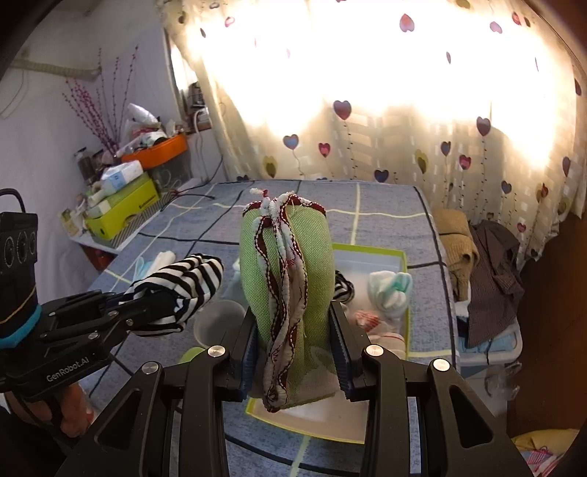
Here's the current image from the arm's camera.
<question>Determine whether pixel x=206, y=358 is positioned farther from the camera than pixel x=460, y=235.</question>
<answer>no</answer>
<question>Camera-to-pixel x=418, y=258 range?</question>
<answer>0.346m</answer>
<question>depth of pixel x=458, y=360</question>
<answer>0.202m</answer>
<question>Pixel x=285, y=150 is how far from the camera?</question>
<answer>0.626m</answer>
<question>Let me check the distance from pixel x=103, y=219 to pixel x=206, y=358.</question>
<answer>0.748m</answer>
<question>For this image, determine the depth of pixel x=412, y=85.</question>
<answer>0.438m</answer>
<question>Measure the straight-line distance from pixel x=285, y=150 to pixel x=460, y=235.</question>
<answer>0.545m</answer>
